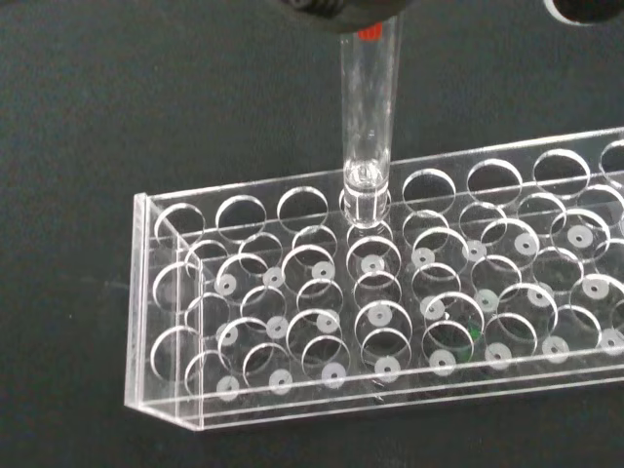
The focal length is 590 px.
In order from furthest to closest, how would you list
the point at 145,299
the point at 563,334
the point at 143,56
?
the point at 143,56 > the point at 563,334 > the point at 145,299

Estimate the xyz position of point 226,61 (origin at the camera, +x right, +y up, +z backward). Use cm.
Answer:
(-5.1, 10.1, -34.6)

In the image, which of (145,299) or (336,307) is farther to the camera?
(336,307)

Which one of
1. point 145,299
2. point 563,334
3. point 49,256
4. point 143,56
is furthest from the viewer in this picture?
point 143,56

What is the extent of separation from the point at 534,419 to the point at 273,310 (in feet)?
0.40

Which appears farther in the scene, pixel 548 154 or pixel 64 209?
pixel 64 209

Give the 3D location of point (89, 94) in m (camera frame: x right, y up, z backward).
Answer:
(-0.131, 0.082, -0.349)

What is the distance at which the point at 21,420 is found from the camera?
0.27 meters

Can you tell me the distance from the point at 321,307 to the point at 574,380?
11.2 cm

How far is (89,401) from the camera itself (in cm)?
27.4

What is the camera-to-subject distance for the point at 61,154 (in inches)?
13.13

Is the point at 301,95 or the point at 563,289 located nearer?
the point at 563,289

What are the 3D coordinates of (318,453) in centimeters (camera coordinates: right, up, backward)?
(0.2, -9.3, -25.3)

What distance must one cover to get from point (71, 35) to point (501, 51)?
0.838 ft

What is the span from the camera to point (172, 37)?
0.36m

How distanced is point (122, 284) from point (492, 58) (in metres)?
0.23

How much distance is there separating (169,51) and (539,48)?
0.21 m

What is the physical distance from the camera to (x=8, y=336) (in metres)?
0.29

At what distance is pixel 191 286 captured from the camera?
0.26 metres

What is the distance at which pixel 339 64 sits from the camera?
1.104ft

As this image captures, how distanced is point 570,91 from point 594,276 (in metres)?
0.10

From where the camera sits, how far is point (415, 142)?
31.0 cm

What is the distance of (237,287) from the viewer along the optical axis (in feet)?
0.92
